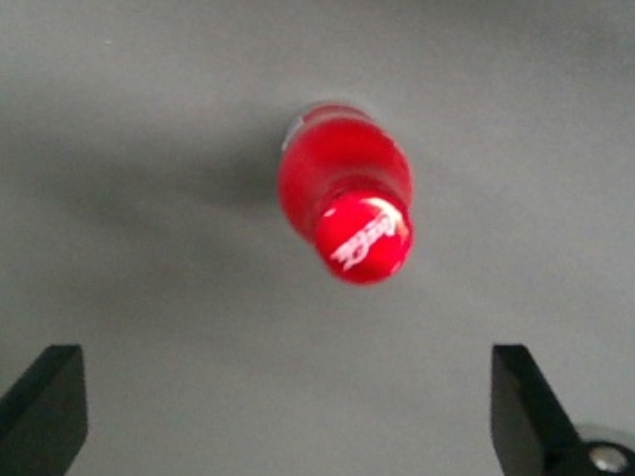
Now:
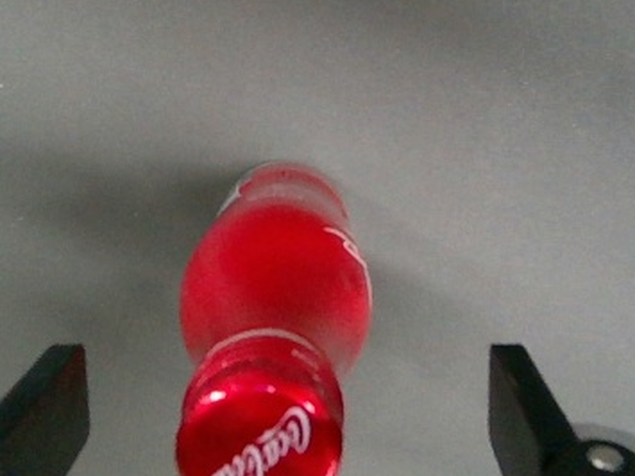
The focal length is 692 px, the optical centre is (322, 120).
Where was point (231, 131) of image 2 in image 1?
[289, 78]
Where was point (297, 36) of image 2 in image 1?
[341, 3]
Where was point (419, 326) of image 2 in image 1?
[437, 234]
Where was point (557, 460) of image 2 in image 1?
on the gripper
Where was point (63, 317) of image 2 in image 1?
[156, 224]
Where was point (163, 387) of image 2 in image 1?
[234, 280]
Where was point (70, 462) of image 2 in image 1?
on the gripper
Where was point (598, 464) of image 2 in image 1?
on the gripper
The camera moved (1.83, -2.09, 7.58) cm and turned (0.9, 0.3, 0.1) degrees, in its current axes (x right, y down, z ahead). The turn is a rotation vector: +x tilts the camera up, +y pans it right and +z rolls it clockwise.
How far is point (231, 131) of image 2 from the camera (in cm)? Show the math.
In image 1: (289, 78)
Lens distortion: small
With the camera's turn undone = (289, 78) rotated by (-0.9, -0.3, -0.1) degrees = (285, 89)
Parallax in x = 285 - 231 = 54 px
Pixels from centre = 285 - 322 = -37 px
Depth = (focal length × move right - pixels from centre × move ahead) / parallax = (692 × 1.83 - (-37) × 7.58) / 54 = (1266.36 - (-280.46)) / 54 = 1546.82 / 54 = 28.6 cm
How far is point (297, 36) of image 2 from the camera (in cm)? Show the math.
In image 1: (341, 3)
Lens distortion: small
With the camera's turn undone = (341, 3) rotated by (-0.9, -0.3, -0.1) degrees = (337, 14)
Parallax in x = 337 - 297 = 40 px
Pixels from centre = 337 - 322 = 15 px
Depth = (focal length × move right - pixels from centre × move ahead) / parallax = (692 × 1.83 - 15 × 7.58) / 40 = (1266.36 - 113.7) / 40 = 1152.66 / 40 = 28.8 cm
